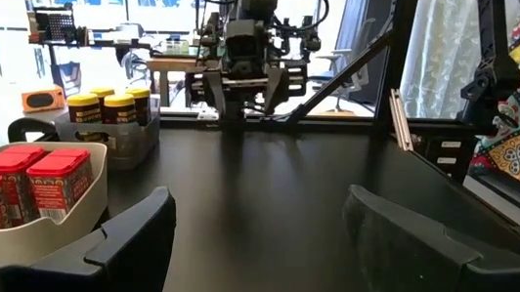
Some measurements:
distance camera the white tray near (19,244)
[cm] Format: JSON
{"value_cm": 26.1}

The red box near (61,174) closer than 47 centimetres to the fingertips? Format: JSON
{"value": true}

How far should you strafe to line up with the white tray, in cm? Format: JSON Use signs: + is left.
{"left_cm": 18.5}

